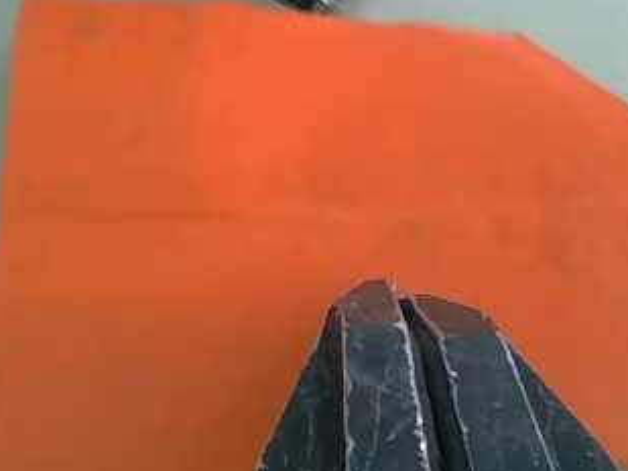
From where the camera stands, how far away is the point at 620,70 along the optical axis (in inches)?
5.37

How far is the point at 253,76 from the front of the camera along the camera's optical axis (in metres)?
0.13

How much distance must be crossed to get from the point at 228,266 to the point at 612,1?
0.308 ft

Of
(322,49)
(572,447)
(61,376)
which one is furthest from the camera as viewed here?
(322,49)

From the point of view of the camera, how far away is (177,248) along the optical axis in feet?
0.35

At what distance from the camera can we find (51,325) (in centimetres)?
10.0

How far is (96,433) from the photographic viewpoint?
0.304ft

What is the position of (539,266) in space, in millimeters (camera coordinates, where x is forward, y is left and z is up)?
(109, -31, -4)

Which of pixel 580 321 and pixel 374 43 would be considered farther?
pixel 374 43

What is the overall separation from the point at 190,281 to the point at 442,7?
72 mm

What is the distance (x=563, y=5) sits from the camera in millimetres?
145

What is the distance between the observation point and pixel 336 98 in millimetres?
126

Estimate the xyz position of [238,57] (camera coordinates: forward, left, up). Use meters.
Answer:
(0.129, 0.012, 0.029)

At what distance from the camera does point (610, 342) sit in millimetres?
103

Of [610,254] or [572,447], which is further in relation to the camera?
[610,254]

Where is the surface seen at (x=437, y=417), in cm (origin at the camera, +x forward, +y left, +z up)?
(7.0, -1.1, -1.6)

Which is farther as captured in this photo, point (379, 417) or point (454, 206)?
point (454, 206)

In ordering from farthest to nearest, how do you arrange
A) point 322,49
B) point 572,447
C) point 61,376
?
point 322,49 > point 61,376 > point 572,447

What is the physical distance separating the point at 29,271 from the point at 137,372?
0.071ft

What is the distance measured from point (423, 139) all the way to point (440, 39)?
23 millimetres

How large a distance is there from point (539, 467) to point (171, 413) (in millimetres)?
45

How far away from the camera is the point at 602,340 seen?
4.05 inches
